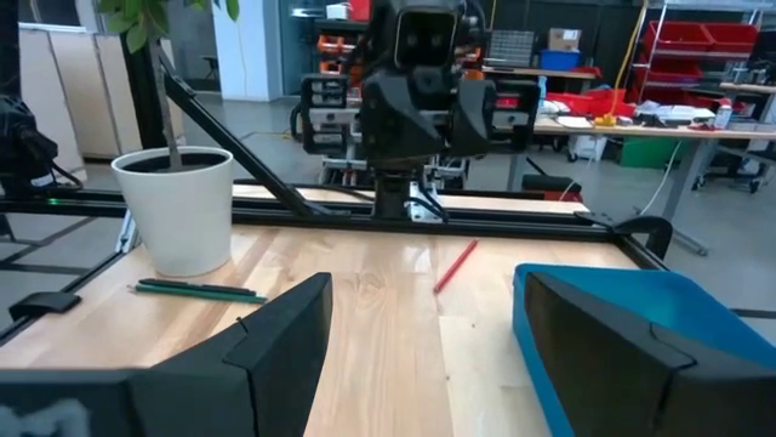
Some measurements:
Prompt: Please indicate whether the gripper jaws are to the right or left of the white pot near 180,208 in the image.
Response: Right

Prompt: In the direction the gripper is pointing, would moving 0.2 metres take the fingertips beyond the red pencil near 455,264?
Response: No

Prompt: Looking at this image, is the red pencil near 455,264 placed to the right or the left of the white pot near 180,208?
Response: Right

